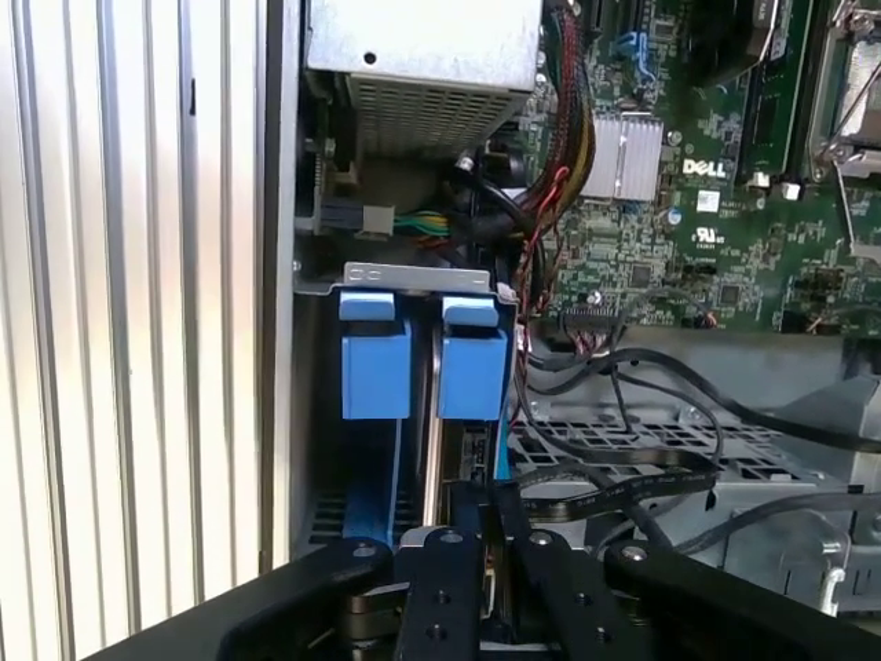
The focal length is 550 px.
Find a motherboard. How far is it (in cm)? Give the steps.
Location: (735, 226)
Edge pixels: (713, 321), (726, 47)
Apparent size = √((726 - 713)² + (321 - 47)²) = 274 px
Physical size ≈ 14.9 cm
Distance from the camera = focal length · physical size / apparent size = 550 · 14.9 / 274 = 29.9 cm
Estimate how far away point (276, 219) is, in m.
0.147
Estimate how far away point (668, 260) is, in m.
0.313
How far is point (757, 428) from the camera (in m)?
0.326
